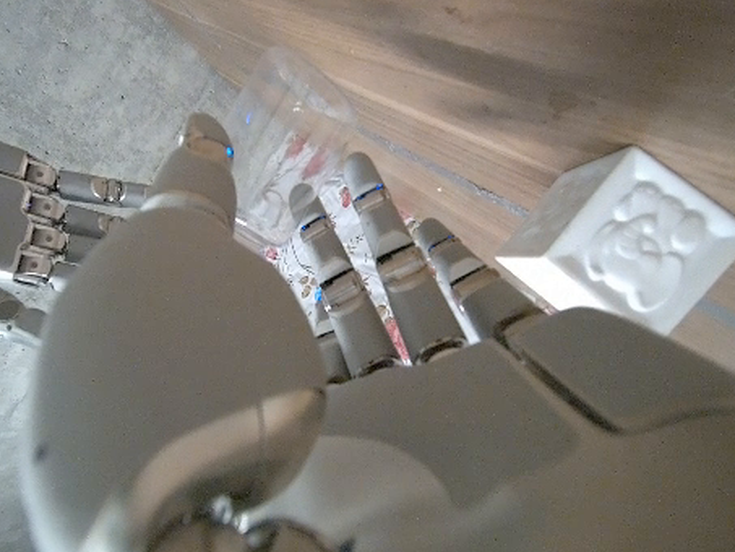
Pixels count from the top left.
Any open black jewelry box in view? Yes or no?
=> No
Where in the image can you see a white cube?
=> (625, 239)
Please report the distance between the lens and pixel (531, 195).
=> Pixel (531, 195) lies at roughly 26.0 cm from the camera.
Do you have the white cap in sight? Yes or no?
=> No
